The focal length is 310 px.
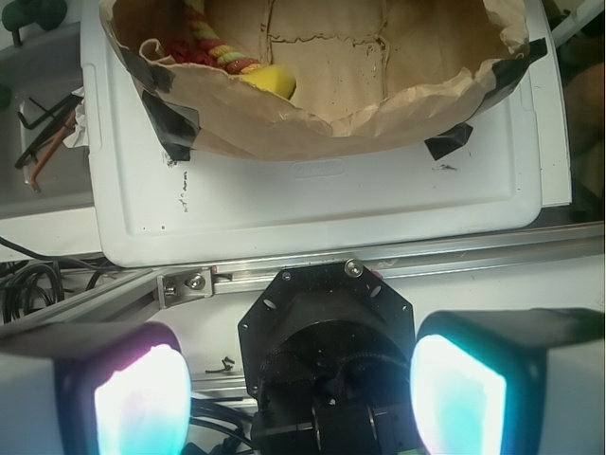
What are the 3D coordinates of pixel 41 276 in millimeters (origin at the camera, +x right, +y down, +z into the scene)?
(-300, 54, 361)

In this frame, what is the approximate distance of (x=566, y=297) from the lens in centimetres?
30.1

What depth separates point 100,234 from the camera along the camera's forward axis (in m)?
0.331

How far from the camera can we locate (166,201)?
322mm

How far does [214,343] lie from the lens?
33.0 centimetres

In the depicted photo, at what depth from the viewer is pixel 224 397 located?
0.326m

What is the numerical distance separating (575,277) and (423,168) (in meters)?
0.201

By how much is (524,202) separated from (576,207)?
0.069 m

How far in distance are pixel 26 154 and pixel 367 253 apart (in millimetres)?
535

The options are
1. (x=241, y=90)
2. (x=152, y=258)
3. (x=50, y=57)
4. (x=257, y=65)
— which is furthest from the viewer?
(x=50, y=57)

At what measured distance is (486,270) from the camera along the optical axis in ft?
1.000

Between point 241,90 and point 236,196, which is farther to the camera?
point 236,196

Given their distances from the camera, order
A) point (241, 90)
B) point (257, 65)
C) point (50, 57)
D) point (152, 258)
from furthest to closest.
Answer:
point (50, 57), point (152, 258), point (257, 65), point (241, 90)

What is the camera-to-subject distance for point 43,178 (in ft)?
1.490

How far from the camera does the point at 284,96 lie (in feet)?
0.783

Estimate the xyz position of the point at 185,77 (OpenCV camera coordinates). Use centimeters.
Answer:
(-5.0, -7.6, 15.0)

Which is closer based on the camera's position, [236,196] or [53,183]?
[236,196]

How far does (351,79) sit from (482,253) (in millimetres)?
210

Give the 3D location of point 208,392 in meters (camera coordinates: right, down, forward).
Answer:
(-0.084, 0.171, 0.327)

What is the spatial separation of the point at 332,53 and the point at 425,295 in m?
0.247

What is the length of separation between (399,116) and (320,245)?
0.167m

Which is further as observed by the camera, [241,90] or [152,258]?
[152,258]

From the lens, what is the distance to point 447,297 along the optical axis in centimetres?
30.5
